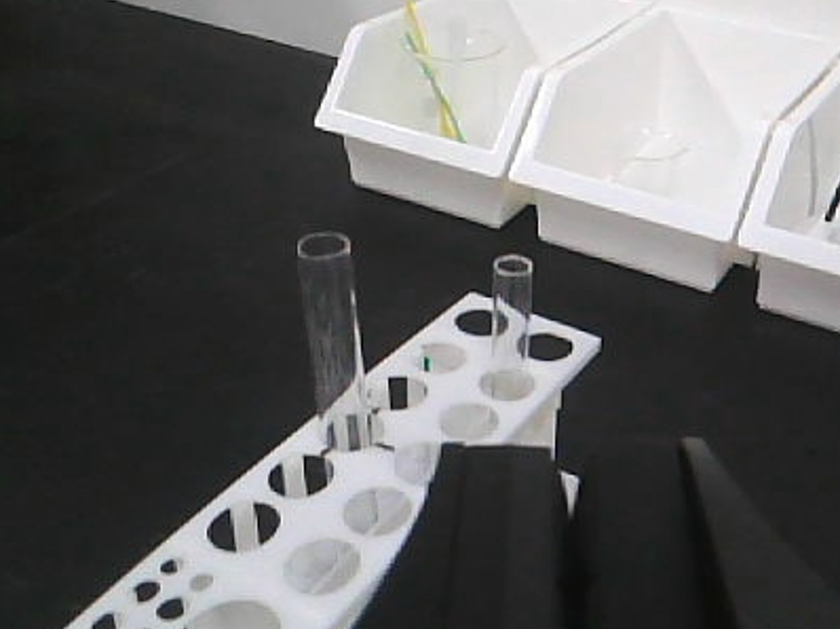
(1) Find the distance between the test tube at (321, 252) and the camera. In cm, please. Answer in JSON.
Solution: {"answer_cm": 36.0}
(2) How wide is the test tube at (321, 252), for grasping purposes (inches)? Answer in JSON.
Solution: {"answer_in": 0.7}
